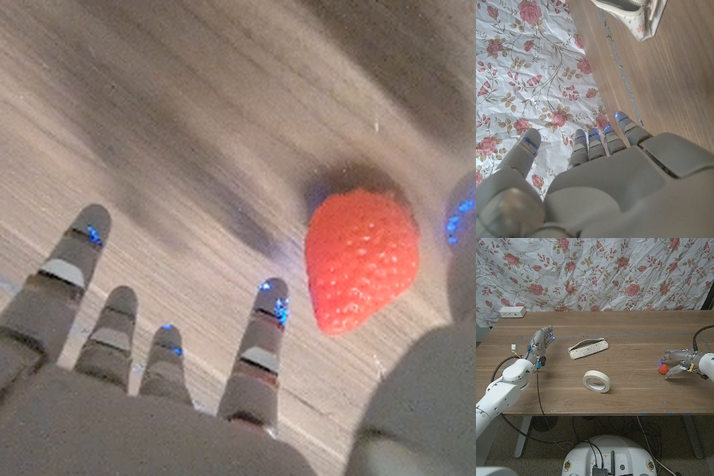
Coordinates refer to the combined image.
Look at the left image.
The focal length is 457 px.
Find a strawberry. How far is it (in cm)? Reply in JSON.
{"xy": [356, 256], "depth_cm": 14.4}
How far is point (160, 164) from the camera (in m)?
0.20
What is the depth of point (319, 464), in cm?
39.9
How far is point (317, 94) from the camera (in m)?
0.15
